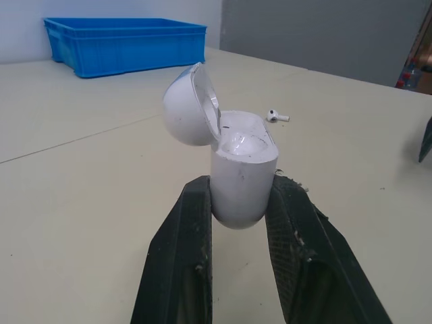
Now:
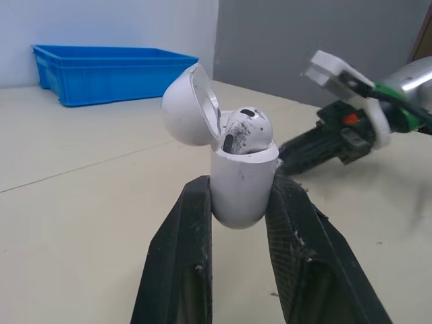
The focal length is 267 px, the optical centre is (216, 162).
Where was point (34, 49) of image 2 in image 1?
[46, 22]
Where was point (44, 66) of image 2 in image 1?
[57, 38]
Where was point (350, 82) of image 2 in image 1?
moved
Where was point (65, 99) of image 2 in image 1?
[81, 70]
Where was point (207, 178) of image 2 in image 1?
on the gripper
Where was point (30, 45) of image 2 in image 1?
[41, 18]
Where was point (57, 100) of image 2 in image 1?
[71, 72]
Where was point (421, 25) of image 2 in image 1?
out of view
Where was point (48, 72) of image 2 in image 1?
[61, 44]
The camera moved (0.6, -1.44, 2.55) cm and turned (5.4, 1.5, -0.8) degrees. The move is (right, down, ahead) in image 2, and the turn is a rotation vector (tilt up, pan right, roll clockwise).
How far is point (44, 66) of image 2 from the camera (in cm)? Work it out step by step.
Match in image 1: (57, 38)
Lens distortion: small
With the camera's turn undone = (57, 38) rotated by (-5.4, -1.5, 0.8) degrees = (55, 64)
Parallax in x = 55 − 44 = 11 px
Pixels from centre = 55 − 216 = -161 px
Depth = (focal length × move right − pixels from centre × move ahead) ÷ parallax = (267 × 0.6 − (-161) × 2.55) ÷ 11 = (160.2 − (-410.55)) ÷ 11 = 570.75 ÷ 11 = 51.9 cm
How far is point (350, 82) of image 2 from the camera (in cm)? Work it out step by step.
Match in image 1: it moved, so can't triangulate
Estimated depth ≈ 21.9 cm
